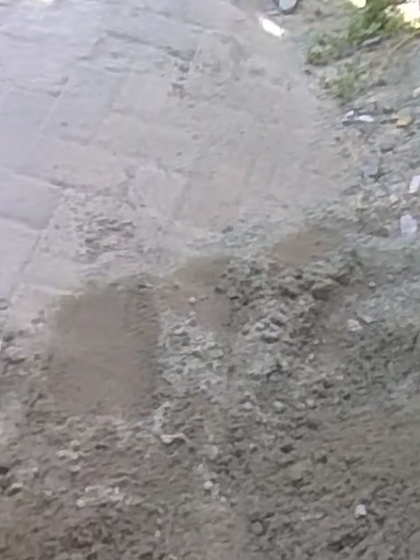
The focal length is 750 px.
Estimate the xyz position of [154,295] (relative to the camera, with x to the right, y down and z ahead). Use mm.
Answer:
(-94, 28, 1313)

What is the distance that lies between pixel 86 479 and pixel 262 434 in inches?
10.79

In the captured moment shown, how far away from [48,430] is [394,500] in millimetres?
540

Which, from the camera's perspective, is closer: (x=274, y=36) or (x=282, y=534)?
(x=282, y=534)

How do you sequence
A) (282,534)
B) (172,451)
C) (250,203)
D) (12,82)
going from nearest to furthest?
(282,534)
(172,451)
(250,203)
(12,82)

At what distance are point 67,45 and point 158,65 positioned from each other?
18.9 centimetres

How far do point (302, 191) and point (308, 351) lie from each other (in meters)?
0.33

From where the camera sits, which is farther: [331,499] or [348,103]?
[348,103]

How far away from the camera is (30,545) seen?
1.06 m

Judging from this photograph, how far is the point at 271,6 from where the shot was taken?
164.6 centimetres

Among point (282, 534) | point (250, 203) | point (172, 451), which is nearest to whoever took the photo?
point (282, 534)

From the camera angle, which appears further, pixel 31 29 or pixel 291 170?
pixel 31 29

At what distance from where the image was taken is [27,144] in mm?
1480

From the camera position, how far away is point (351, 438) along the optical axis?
1.12 metres

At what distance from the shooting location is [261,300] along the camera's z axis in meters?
1.29

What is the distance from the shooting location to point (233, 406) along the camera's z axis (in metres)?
1.19

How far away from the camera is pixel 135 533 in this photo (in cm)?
109.4

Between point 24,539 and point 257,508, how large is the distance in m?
0.33

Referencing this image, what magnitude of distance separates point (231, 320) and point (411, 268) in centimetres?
32.9

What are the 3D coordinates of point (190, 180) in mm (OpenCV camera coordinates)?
(-34, -183, 1417)

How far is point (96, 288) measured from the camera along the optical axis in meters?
1.32

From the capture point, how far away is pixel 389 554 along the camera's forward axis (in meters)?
0.95

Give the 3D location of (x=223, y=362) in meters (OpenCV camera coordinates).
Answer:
(0.023, 0.136, 1.233)
